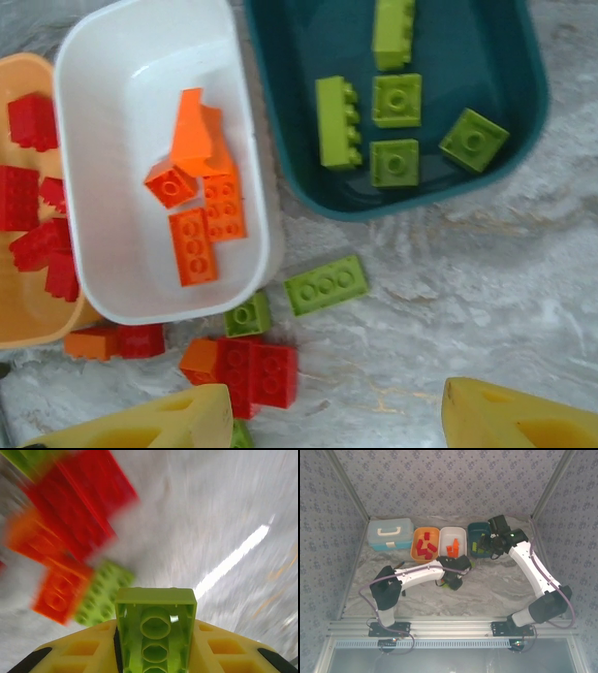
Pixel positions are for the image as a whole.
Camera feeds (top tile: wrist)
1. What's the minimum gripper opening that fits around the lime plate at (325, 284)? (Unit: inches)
1.2 in
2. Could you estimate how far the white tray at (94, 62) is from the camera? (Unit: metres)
0.341 m
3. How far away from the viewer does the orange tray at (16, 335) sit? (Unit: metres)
0.353 m
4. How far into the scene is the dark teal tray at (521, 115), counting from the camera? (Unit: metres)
0.252 m
